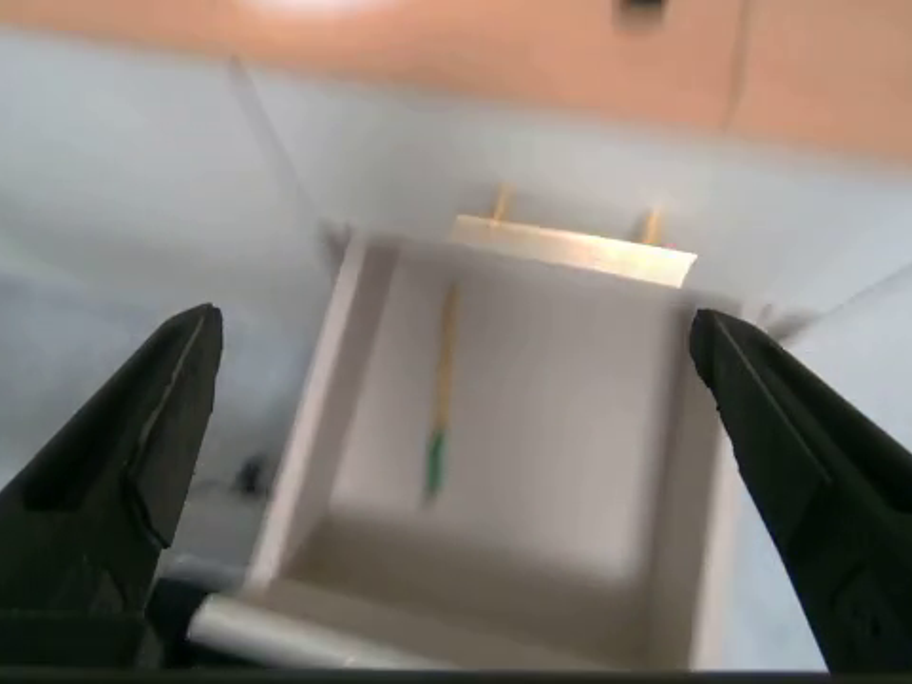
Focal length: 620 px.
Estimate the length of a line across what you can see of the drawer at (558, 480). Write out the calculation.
True size ~ 35.6 cm
Edge pixels: (295, 428), (729, 514)
Size in pixels = sqrt((729 - 295)**2 + (514 - 428)**2) = 442 px
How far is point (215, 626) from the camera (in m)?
0.440
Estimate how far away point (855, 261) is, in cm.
32.7
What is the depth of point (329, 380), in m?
0.569
